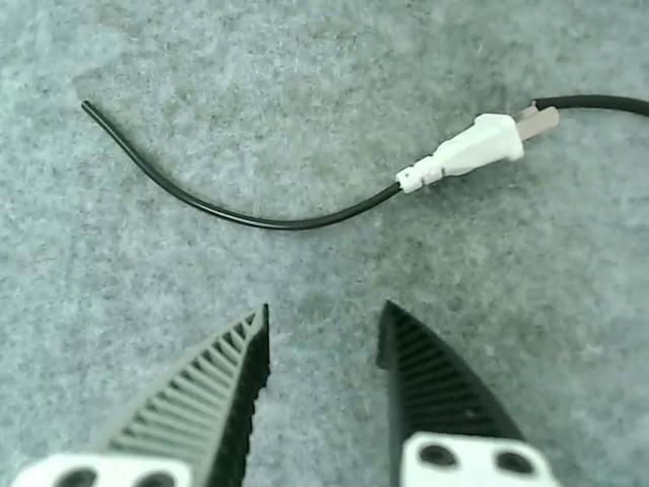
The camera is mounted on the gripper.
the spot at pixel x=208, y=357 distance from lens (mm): 100
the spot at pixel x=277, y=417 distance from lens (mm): 124
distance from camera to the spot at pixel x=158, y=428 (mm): 80
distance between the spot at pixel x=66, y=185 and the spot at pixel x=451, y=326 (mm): 115
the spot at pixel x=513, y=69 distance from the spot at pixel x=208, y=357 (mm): 113
